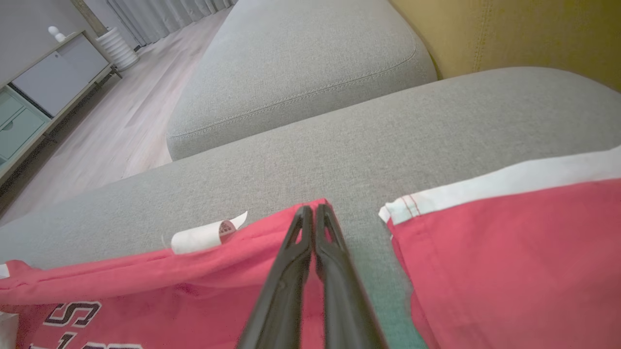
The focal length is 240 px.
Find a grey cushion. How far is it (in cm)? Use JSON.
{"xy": [302, 58], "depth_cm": 43.6}
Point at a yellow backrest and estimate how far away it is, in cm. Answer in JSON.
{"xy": [482, 34], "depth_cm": 32.0}
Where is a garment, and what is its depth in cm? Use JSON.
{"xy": [156, 299], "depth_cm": 16.6}
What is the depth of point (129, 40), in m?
2.927
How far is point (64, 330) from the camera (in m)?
0.191
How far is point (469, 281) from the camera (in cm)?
11.0
